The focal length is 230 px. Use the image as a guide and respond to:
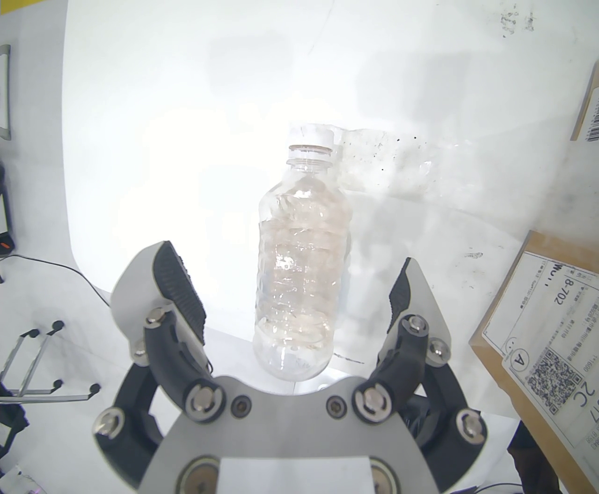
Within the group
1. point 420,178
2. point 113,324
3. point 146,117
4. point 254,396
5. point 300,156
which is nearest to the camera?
point 254,396

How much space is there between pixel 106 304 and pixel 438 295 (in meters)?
1.530

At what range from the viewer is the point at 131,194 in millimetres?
230

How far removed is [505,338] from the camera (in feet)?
0.499

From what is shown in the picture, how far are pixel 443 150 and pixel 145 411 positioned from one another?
0.731ft

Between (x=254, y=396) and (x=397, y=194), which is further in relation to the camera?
(x=397, y=194)

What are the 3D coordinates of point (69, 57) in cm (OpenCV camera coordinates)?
(-23.6, -20.4, 20.6)

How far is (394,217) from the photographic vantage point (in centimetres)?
17.9

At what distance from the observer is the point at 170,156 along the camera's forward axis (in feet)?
0.684

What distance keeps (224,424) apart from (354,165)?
0.579 ft

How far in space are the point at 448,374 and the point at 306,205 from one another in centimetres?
10.2

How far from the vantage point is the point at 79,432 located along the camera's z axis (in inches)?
63.14

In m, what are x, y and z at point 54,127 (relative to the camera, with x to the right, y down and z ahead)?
(-1.141, -0.589, 0.969)

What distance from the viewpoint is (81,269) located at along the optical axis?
279 mm

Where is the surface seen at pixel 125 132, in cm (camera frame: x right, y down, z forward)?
(-16.6, -11.7, 21.3)

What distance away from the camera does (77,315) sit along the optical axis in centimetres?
125.9

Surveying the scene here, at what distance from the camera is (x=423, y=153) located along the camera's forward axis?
6.40 inches

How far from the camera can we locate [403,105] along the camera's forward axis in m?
0.157

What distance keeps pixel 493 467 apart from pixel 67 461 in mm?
3362

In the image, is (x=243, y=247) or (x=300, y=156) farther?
(x=243, y=247)

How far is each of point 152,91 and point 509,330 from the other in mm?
353

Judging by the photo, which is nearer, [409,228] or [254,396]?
[254,396]

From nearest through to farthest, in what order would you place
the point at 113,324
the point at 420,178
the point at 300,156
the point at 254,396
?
the point at 254,396 < the point at 300,156 < the point at 420,178 < the point at 113,324
